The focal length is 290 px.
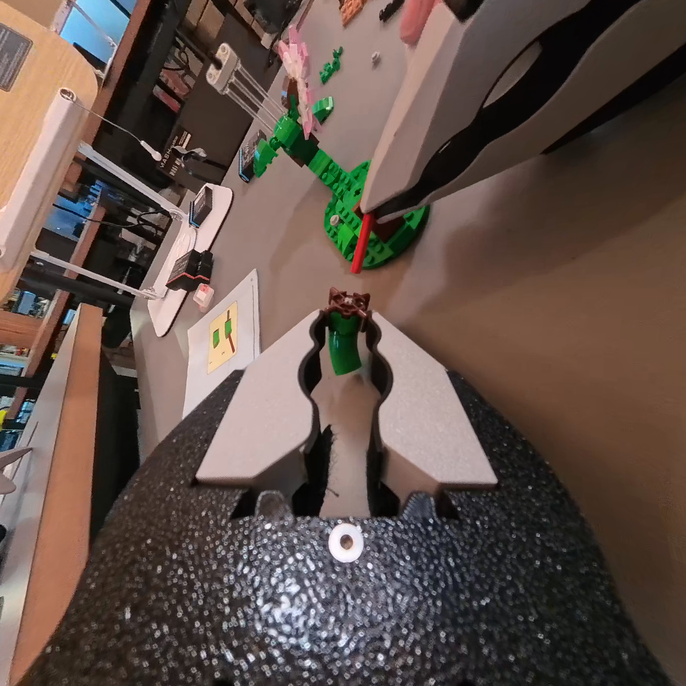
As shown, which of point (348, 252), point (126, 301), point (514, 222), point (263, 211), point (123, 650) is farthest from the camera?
point (126, 301)

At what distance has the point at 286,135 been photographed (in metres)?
0.21

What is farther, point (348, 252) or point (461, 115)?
point (348, 252)

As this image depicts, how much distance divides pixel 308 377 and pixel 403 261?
96 millimetres

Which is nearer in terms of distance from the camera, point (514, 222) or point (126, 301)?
point (514, 222)

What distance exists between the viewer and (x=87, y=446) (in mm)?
297

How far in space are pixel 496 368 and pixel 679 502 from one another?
0.06m

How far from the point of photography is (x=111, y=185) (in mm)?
1288

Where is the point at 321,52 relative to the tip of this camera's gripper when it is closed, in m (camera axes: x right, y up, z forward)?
(-0.024, 0.305, 0.165)

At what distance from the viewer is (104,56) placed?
2385 millimetres

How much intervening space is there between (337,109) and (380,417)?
0.965 feet

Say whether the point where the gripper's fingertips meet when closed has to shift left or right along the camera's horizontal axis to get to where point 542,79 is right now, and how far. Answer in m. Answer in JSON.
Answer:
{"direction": "right", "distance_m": 0.064}

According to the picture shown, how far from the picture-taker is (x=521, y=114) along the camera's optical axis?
0.10 m

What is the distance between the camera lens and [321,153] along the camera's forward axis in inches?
8.57

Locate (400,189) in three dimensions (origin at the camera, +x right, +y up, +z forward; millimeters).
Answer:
(22, 60, 112)

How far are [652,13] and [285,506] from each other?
0.503 feet

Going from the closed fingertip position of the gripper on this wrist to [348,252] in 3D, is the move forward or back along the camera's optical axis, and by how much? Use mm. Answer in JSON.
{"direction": "forward", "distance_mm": 35}

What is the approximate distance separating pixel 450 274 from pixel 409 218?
0.04 metres

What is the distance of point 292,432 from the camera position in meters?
0.07

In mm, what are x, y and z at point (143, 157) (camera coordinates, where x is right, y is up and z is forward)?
(-1280, 1190, 1845)

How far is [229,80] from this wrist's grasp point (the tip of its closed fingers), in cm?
18.1

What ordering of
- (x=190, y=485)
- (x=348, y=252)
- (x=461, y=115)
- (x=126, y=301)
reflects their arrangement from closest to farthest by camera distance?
1. (x=190, y=485)
2. (x=461, y=115)
3. (x=348, y=252)
4. (x=126, y=301)

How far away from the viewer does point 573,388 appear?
9.9cm

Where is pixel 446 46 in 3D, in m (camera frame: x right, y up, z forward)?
(0.027, 0.079, 0.076)

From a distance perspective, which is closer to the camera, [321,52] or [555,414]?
[555,414]

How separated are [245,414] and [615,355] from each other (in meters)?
0.12

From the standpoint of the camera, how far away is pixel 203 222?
41.3 centimetres
